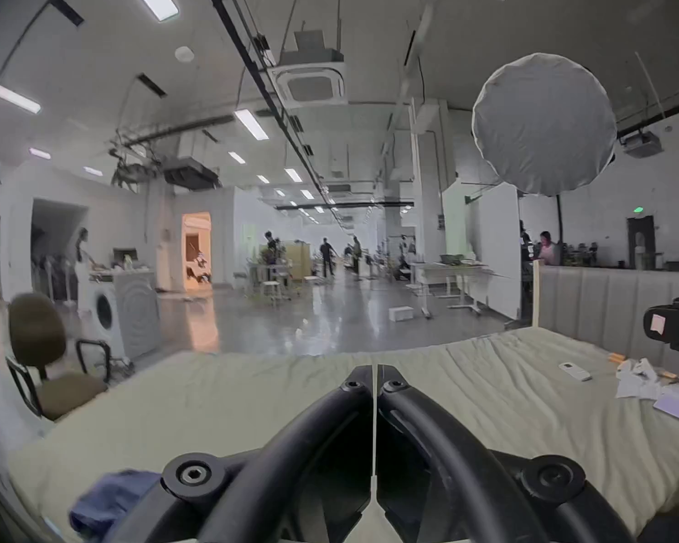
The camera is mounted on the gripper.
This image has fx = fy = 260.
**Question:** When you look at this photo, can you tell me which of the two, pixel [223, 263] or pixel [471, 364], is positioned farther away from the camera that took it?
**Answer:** pixel [223, 263]

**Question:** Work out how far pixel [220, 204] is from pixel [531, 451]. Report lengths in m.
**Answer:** 7.88m

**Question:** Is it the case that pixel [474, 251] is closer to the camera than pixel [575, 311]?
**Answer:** no

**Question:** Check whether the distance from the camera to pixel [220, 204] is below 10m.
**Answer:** yes

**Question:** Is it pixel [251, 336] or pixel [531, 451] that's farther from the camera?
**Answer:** pixel [251, 336]

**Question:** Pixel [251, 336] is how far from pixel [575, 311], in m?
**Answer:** 3.15m

